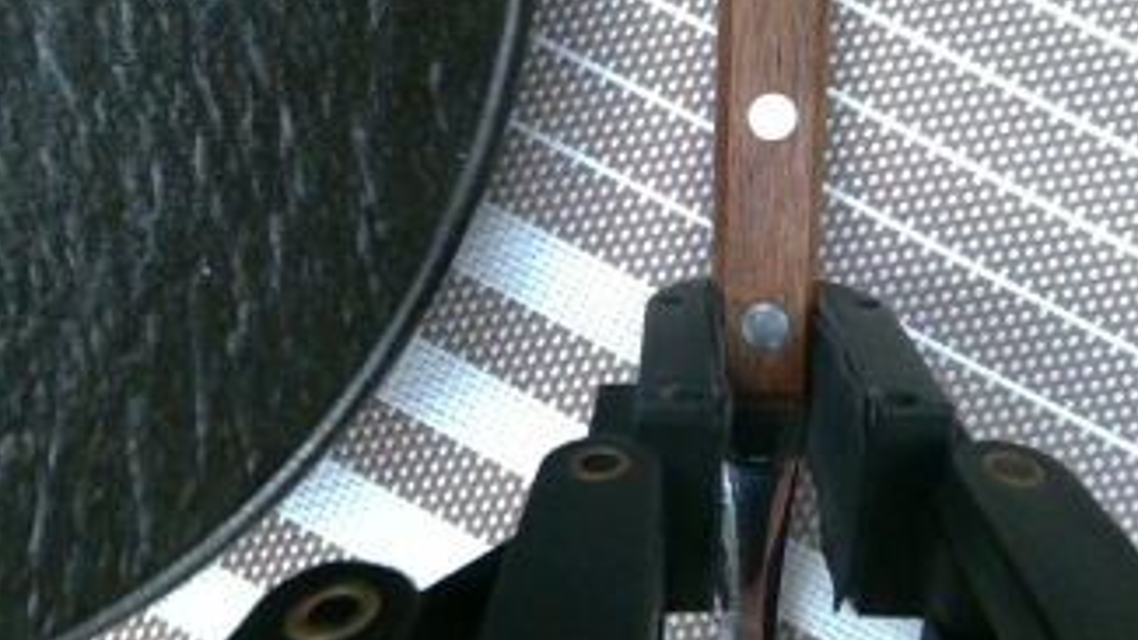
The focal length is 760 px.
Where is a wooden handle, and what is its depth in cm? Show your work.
Location: (786, 253)
Opposite edges: (719, 135), (820, 138)
Span in pixels = sqrt((820 - 719)^2 + (138 - 135)^2) = 101 px
Real span: about 1.1 cm
Depth = focal length * real span / span in pixels = 760 * 1.1 / 101 = 8.3 cm
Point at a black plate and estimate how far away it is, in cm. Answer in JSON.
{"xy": [236, 33], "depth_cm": 10.4}
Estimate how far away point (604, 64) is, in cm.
11.4
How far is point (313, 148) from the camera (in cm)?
9.9
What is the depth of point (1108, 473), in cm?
11.2
